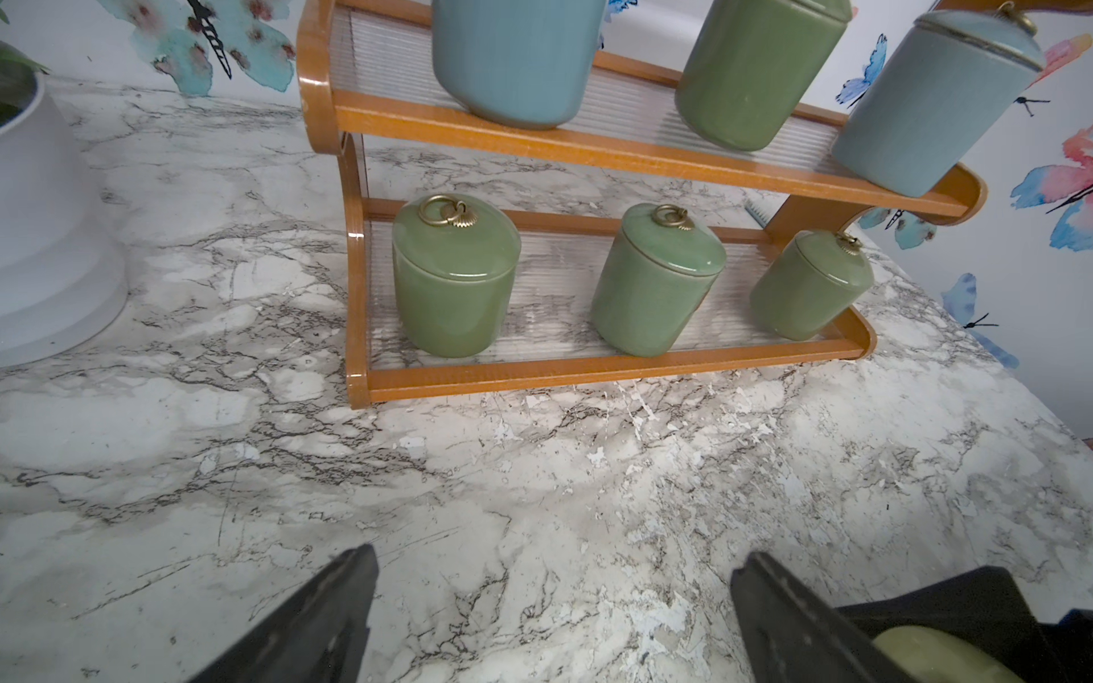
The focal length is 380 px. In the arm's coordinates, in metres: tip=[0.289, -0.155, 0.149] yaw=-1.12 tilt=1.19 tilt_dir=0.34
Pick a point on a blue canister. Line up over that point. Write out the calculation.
Blue canister: at (965, 60)
Going straight down, the gripper lands at: (480, 633)
Gap right in the image ≈ 0.242 m
Gap up in the image ≈ 0.261 m
Image right, in the arm's axes = (cos(yaw), sin(yaw)) = (cos(-1.12), sin(-1.12)) = (0.436, -0.900)
Image up, in the arm's axes = (-sin(yaw), cos(yaw)) = (0.900, 0.436)
Move = gap right × image right + gap up × image up = 0.242 × (0.436, -0.900) + 0.261 × (0.900, 0.436) = (0.340, -0.104) m
Target = tip + move = (0.289, -0.155) + (0.340, -0.104) = (0.629, -0.259) m
Distance to move = √(0.340² + (-0.104)²) = 0.356 m
Lined up already (within 0.02 m)? 0.356 ≥ 0.02, so no
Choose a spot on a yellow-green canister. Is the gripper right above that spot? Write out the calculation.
Yellow-green canister: at (666, 257)
Going straight down, the gripper lands at: (480, 633)
Gap right in the image ≈ 0.086 m
Gap up in the image ≈ 0.183 m
Image right, in the arm's axes = (cos(yaw), sin(yaw)) = (cos(-1.12), sin(-1.12)) = (0.436, -0.900)
Image up, in the arm's axes = (-sin(yaw), cos(yaw)) = (0.900, 0.436)
Move = gap right × image right + gap up × image up = 0.086 × (0.436, -0.900) + 0.183 × (0.900, 0.436) = (0.202, 0.002) m
Target = tip + move = (0.289, -0.155) + (0.202, 0.002) = (0.491, -0.153) m
Distance to move = √(0.202² + 0.002²) = 0.202 m
Lined up (within 0.02 m)? 0.202 ≥ 0.02, so no
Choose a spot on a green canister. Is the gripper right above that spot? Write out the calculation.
Green canister: at (817, 276)
Going straight down, the gripper lands at: (480, 633)
Gap right in the image ≈ 0.251 m
Gap up in the image ≈ 0.235 m
Image right, in the arm's axes = (cos(yaw), sin(yaw)) = (cos(-1.12), sin(-1.12)) = (0.436, -0.900)
Image up, in the arm's axes = (-sin(yaw), cos(yaw)) = (0.900, 0.436)
Move = gap right × image right + gap up × image up = 0.251 × (0.436, -0.900) + 0.235 × (0.900, 0.436) = (0.321, -0.123) m
Target = tip + move = (0.289, -0.155) + (0.321, -0.123) = (0.610, -0.278) m
Distance to move = √(0.321² + (-0.123)²) = 0.344 m
Lined up (within 0.02 m)? 0.344 ≥ 0.02, so no
